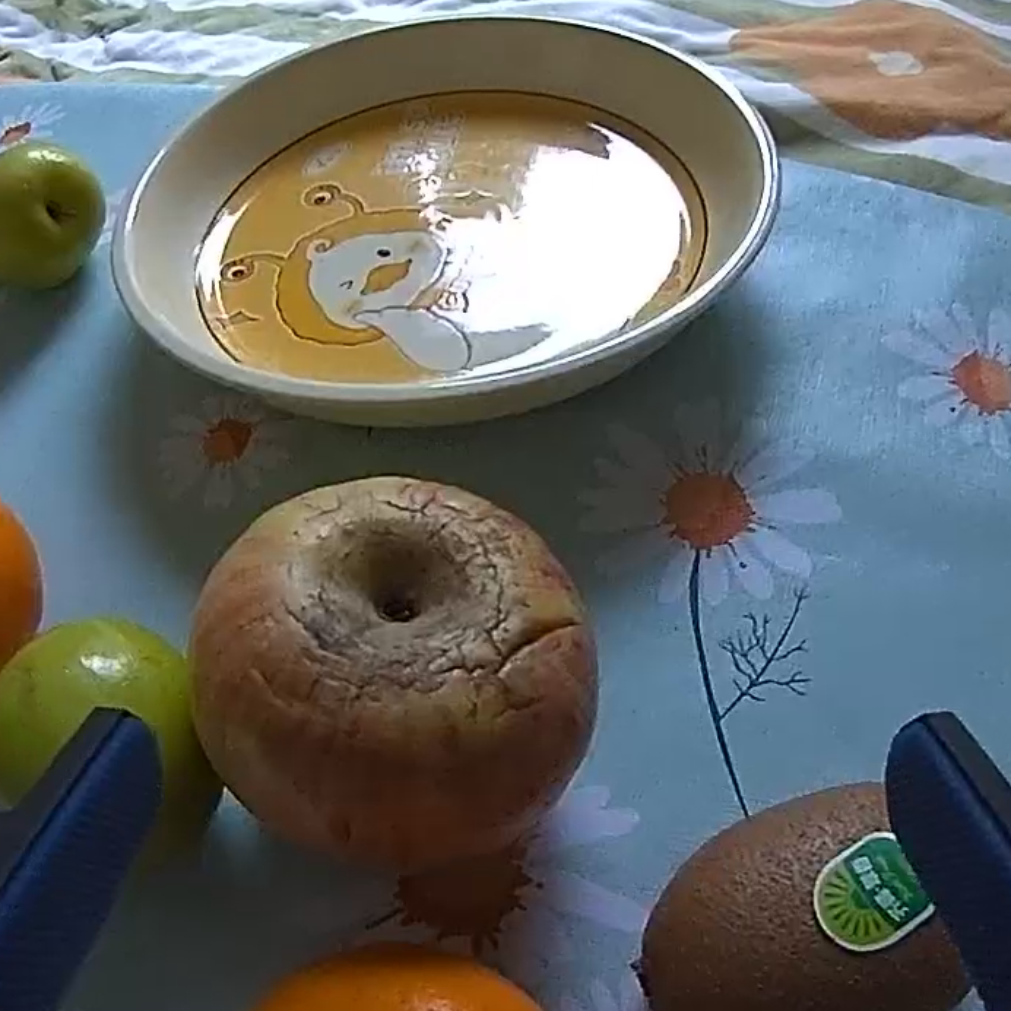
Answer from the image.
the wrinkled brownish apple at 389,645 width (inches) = 2.6
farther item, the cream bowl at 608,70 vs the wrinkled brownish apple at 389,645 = cream bowl
